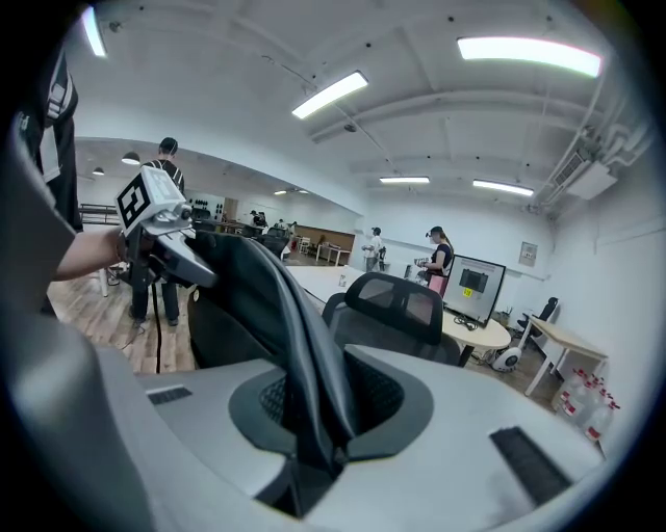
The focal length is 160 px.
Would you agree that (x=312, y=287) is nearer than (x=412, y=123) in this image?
Yes

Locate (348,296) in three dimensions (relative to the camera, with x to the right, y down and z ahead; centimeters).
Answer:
(6.1, 14.5, 60.4)

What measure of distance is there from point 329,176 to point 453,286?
413.0cm

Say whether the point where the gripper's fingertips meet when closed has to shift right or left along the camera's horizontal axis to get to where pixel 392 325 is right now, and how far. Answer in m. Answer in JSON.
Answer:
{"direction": "right", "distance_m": 0.219}

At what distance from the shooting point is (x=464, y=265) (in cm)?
102.7

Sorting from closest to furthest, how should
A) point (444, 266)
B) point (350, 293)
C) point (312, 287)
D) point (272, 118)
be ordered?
point (350, 293)
point (312, 287)
point (444, 266)
point (272, 118)

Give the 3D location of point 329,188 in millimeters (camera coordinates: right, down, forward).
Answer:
(-90, -2052, 4266)

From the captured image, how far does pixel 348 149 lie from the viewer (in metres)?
3.621

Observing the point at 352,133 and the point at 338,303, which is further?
the point at 352,133

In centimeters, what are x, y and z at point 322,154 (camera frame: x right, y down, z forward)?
(-27.9, -284.2, 373.8)

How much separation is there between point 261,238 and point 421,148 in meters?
3.821

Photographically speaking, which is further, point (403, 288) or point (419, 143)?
point (419, 143)

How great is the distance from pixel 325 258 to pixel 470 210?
5.025 meters

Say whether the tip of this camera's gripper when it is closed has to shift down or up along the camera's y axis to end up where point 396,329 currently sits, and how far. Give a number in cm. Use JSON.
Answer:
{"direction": "down", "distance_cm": 18.8}

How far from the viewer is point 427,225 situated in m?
4.156

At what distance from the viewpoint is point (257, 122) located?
2413 mm

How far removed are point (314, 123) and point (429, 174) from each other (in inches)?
123.77

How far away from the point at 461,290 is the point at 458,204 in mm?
3994

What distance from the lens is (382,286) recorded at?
0.564 meters

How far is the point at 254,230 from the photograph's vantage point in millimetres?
2172

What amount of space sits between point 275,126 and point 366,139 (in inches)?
81.85

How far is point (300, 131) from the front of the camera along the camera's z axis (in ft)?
10.151

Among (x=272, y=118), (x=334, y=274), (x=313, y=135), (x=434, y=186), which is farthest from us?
(x=434, y=186)

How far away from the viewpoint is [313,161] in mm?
3652

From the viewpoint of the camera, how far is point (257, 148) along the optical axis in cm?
265.2

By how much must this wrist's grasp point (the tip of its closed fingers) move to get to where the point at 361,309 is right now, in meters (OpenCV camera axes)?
(0.119, 0.136, 0.472)

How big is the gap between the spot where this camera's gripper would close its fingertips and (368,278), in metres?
0.503
